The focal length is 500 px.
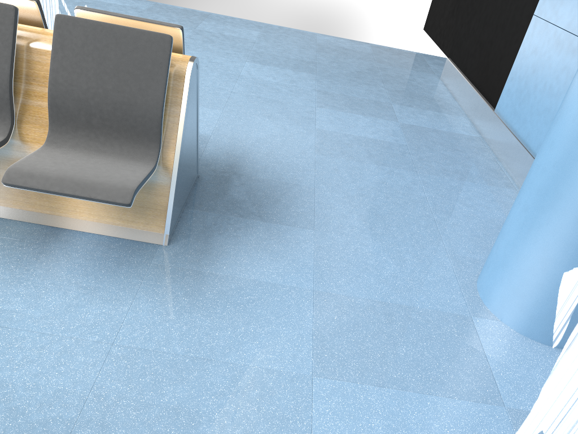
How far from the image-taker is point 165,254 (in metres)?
2.30

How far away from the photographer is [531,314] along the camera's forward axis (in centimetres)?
220

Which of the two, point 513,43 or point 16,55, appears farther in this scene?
point 513,43

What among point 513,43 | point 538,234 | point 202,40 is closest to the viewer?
point 538,234

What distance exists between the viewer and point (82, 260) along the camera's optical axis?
7.12ft

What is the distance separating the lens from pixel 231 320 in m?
2.02

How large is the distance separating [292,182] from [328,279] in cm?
92

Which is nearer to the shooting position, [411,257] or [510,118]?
[411,257]

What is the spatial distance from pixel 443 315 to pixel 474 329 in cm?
14

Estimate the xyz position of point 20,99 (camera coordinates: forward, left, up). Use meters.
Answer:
(2.21, 1.19, 0.52)

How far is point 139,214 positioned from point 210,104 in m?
1.88

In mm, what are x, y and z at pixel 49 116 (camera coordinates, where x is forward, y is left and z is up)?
(2183, 1045, 437)

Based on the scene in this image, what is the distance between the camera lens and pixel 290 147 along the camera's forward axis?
3.55m

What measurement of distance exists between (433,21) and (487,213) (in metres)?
5.93

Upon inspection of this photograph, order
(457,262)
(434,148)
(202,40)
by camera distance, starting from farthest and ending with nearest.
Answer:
(202,40)
(434,148)
(457,262)

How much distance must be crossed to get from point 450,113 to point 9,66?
12.8ft

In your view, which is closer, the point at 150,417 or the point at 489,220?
the point at 150,417

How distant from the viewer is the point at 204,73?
15.1 ft

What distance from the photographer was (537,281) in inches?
83.9

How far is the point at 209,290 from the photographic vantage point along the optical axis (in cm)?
214

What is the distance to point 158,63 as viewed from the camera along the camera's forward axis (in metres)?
2.12

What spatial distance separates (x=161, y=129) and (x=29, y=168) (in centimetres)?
55

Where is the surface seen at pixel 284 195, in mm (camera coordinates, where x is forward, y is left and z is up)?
(2954, 25, 128)
